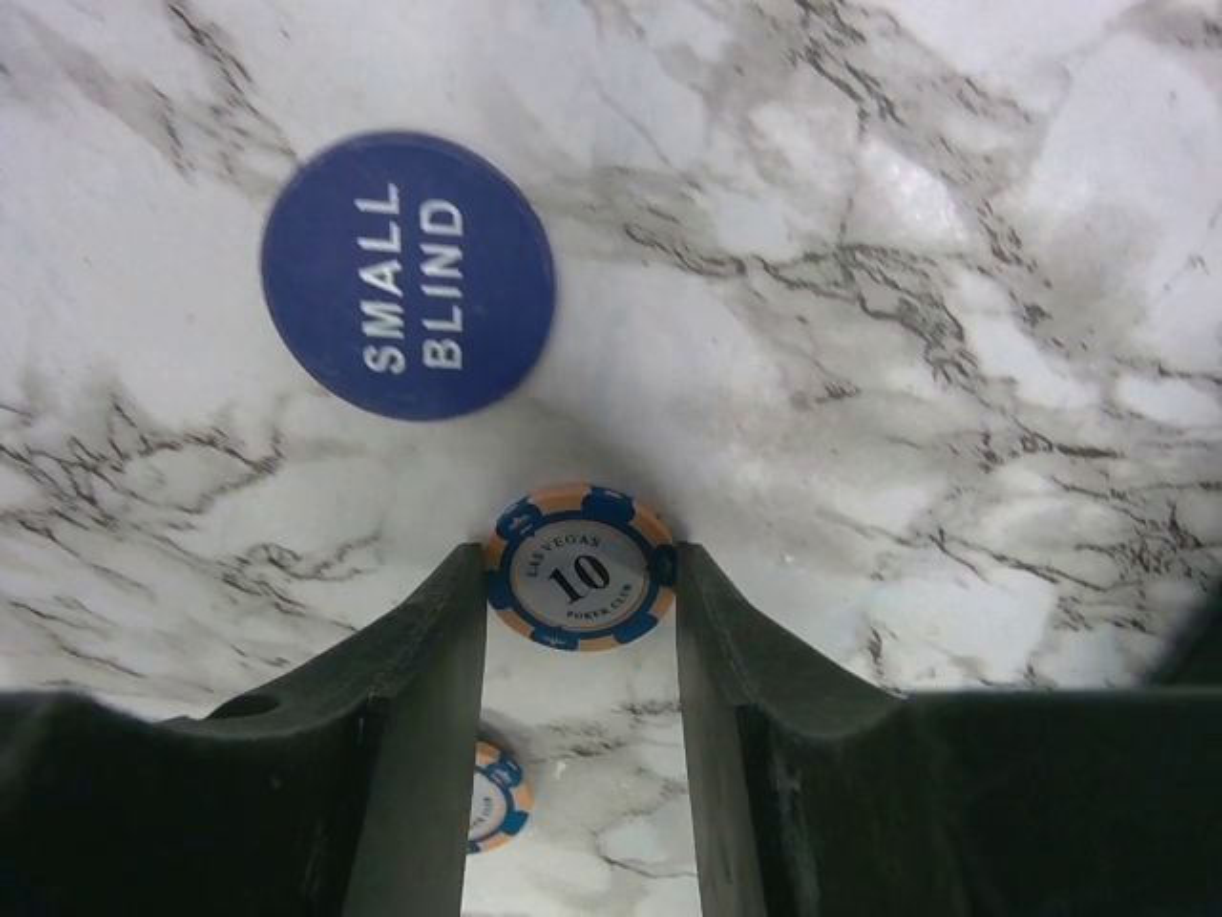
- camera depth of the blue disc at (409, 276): 122 millimeters.
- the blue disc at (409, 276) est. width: 48 millimeters.
